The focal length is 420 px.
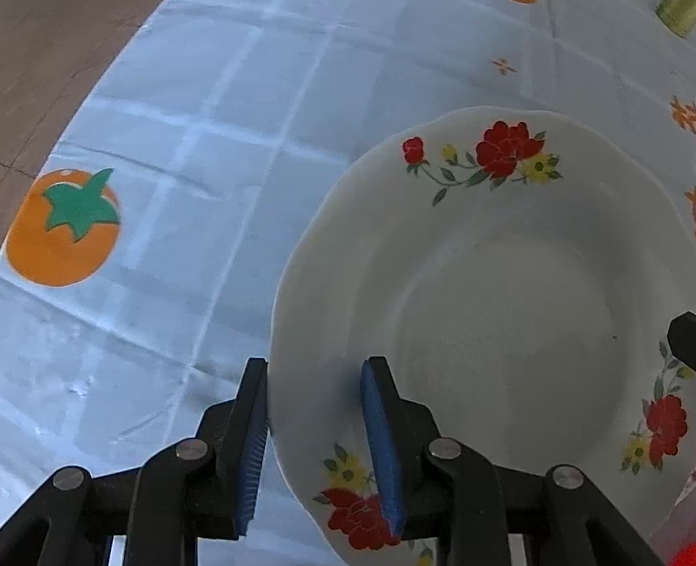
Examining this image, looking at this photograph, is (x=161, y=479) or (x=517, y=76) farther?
(x=517, y=76)

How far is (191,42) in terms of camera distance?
0.840ft

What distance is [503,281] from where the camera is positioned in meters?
0.14

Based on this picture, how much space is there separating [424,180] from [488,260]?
3.9 cm

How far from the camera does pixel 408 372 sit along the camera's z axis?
139 millimetres

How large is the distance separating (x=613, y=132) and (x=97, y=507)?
15.17 inches

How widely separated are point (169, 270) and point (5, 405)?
137 millimetres

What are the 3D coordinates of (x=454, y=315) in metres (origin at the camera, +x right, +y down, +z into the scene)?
(0.038, 0.011, 0.142)

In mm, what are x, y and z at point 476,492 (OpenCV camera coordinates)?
(24, 38, 66)

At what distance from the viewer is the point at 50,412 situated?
0.18 meters

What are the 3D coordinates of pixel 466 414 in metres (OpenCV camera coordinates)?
(0.042, 0.046, 0.137)

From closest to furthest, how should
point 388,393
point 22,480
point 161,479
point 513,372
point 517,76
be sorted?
point 161,479 → point 388,393 → point 513,372 → point 22,480 → point 517,76

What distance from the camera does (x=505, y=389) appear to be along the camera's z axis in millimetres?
139

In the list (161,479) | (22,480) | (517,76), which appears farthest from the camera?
(517,76)

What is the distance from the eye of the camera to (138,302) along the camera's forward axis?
20.2 cm

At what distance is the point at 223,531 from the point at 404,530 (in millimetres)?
34

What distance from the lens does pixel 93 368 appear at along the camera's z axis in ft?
0.62

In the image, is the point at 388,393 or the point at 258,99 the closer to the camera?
the point at 388,393

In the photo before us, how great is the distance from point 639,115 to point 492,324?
0.31m

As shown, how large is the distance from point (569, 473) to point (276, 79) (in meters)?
0.27

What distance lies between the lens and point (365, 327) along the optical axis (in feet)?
0.43

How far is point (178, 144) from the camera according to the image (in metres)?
0.23

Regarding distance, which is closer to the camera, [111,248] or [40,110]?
[111,248]
